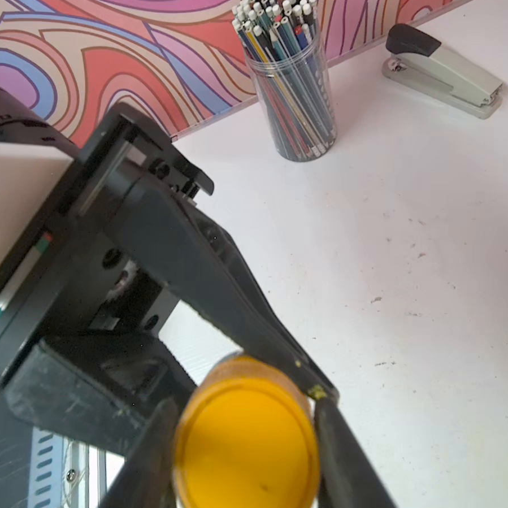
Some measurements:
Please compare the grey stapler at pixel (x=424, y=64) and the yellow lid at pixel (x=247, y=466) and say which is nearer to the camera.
The yellow lid
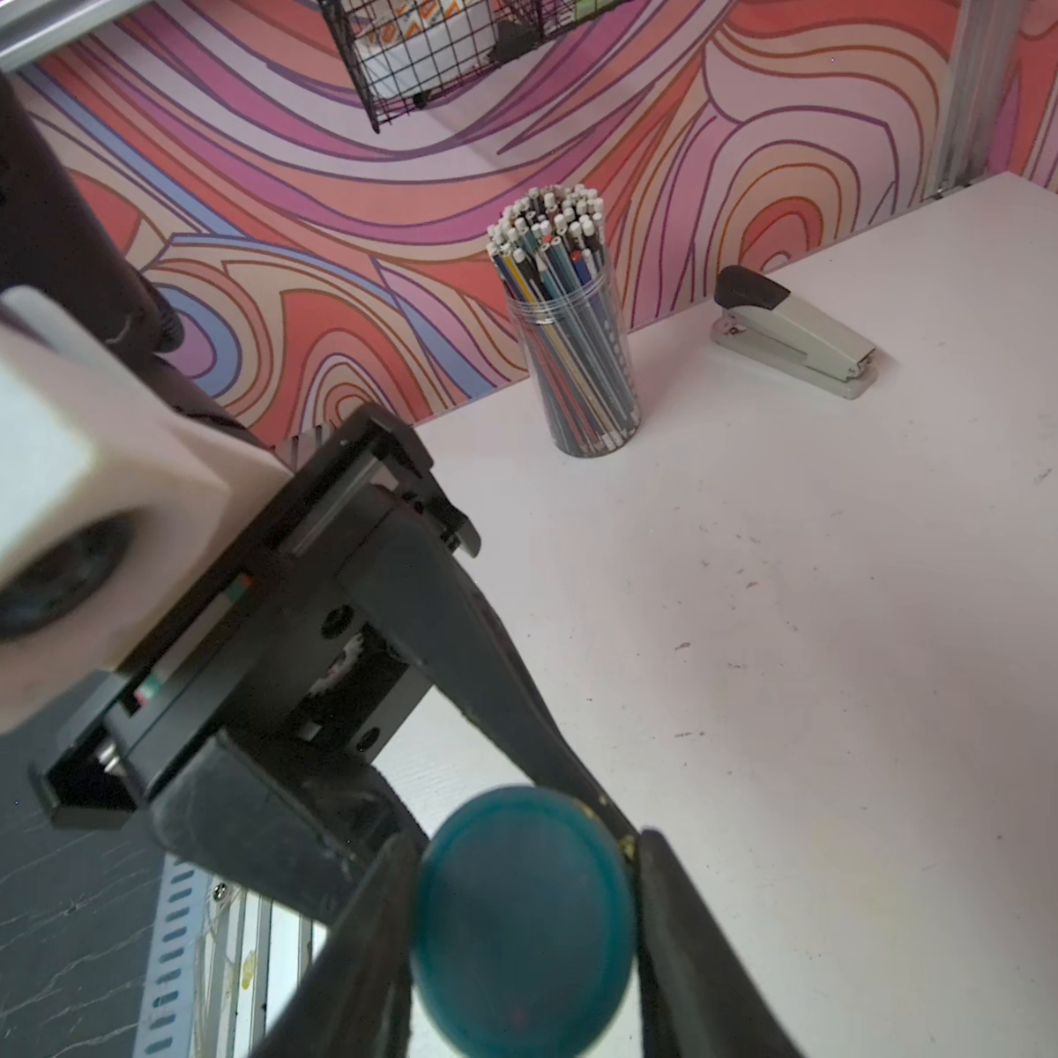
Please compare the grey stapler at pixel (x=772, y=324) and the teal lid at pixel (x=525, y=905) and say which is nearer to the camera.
The teal lid
